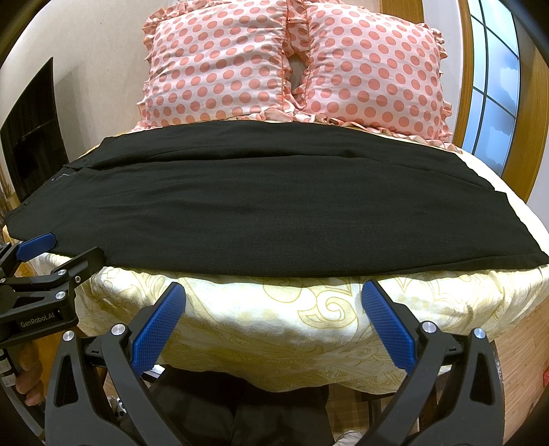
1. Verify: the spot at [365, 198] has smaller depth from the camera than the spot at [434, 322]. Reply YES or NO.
NO
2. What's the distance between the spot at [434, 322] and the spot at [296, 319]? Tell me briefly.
About 8.8 centimeters.
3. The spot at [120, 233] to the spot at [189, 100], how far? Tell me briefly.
That's roughly 45.1 centimeters.
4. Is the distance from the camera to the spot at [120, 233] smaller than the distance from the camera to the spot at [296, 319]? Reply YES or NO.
NO
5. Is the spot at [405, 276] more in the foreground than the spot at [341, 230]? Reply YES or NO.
YES
